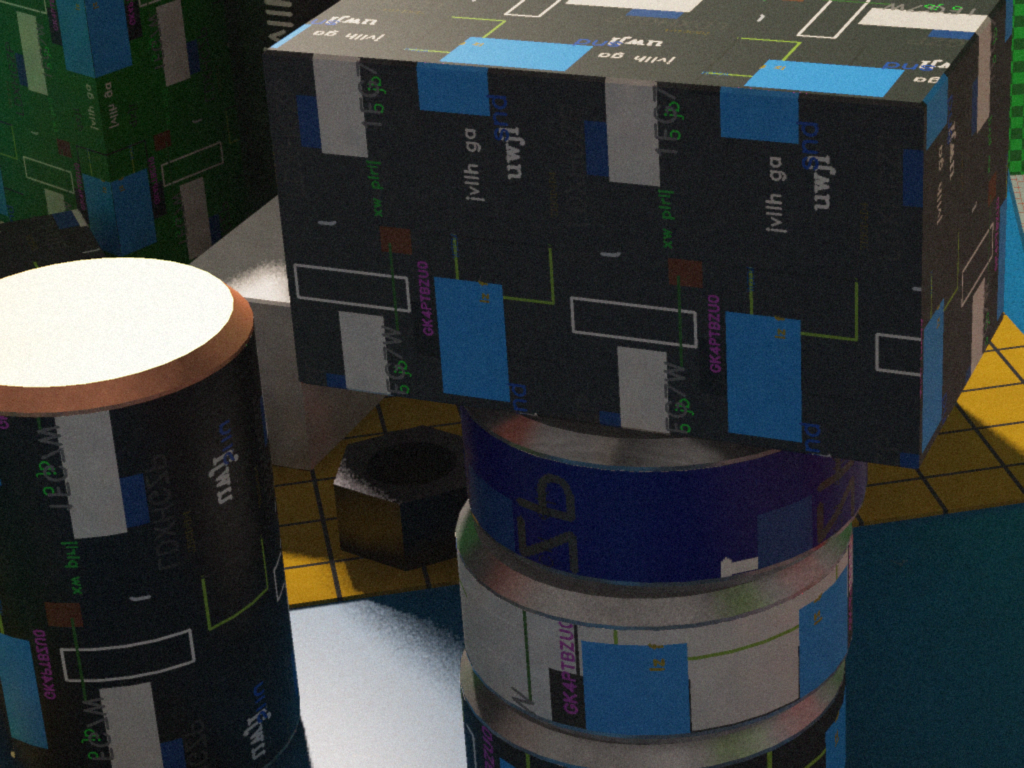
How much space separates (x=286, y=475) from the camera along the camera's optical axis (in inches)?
26.99

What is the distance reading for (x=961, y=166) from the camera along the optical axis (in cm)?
45.1

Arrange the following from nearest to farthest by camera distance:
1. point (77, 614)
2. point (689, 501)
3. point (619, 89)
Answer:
point (619, 89) → point (689, 501) → point (77, 614)

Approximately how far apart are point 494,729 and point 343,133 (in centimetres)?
13.3

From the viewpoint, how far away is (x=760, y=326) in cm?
45.0

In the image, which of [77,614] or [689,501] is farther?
[77,614]

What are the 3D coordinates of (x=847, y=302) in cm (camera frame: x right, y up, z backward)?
(6.1, 1.5, -44.1)

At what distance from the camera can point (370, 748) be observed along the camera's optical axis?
0.564 meters

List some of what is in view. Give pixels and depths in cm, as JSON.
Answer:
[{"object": "nut", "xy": [402, 497], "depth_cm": 62.7}]

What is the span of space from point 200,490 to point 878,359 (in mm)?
153

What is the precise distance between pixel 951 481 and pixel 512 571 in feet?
0.663

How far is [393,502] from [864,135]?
23.3cm

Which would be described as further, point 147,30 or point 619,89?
point 147,30

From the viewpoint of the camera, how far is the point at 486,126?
1.494 ft

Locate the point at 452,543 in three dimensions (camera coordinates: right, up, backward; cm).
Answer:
(-1.6, -4.2, -63.6)

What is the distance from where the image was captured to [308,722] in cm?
57.6

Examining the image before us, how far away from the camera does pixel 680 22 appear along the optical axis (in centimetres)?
46.7

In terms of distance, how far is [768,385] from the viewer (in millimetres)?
455
